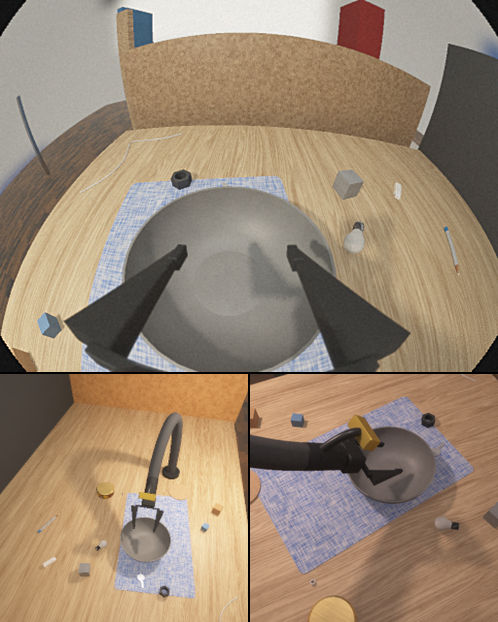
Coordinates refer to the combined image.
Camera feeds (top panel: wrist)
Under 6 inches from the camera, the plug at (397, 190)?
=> no
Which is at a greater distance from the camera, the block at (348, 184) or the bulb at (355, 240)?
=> block
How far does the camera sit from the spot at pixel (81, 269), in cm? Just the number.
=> 15.8
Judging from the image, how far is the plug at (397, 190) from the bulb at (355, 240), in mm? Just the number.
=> 209
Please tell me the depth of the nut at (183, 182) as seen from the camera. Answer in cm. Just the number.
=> 28.5
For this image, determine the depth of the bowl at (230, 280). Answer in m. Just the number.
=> 0.178
